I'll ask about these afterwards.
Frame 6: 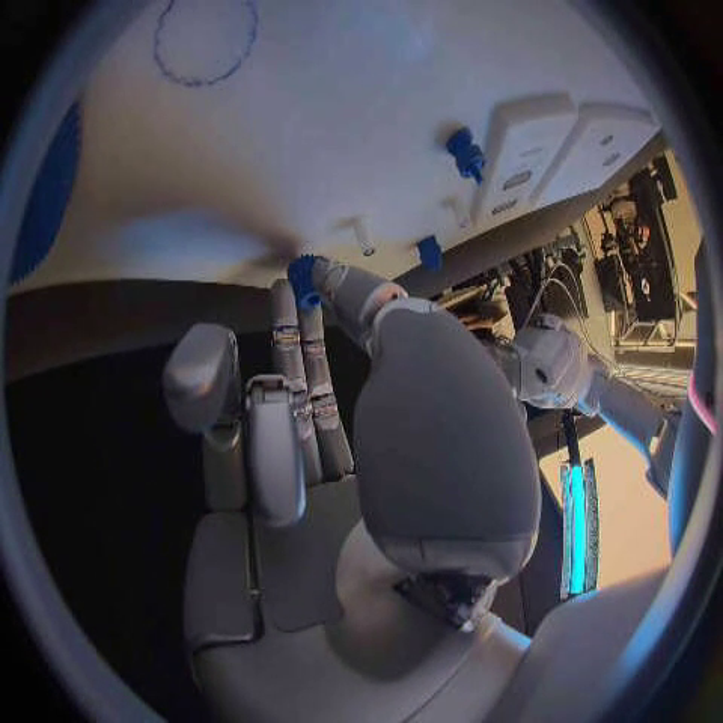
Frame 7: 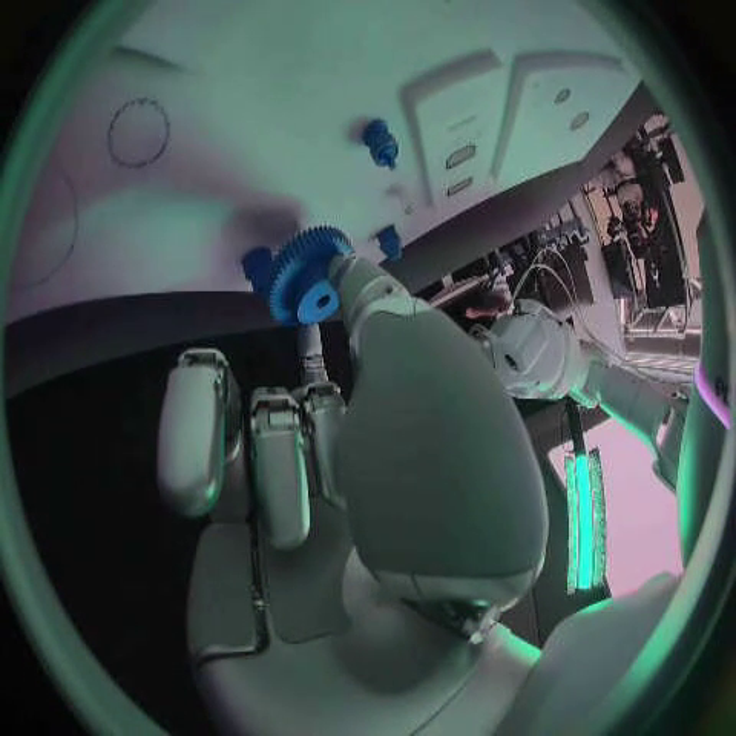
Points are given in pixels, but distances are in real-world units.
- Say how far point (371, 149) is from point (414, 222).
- Approximately 12.2 cm
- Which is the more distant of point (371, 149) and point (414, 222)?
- Point (414, 222)
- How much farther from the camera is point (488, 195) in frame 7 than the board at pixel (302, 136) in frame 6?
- 11.7 cm
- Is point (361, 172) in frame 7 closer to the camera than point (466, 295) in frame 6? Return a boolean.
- True
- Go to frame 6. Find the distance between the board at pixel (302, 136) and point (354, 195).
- Approximately 4.3 cm
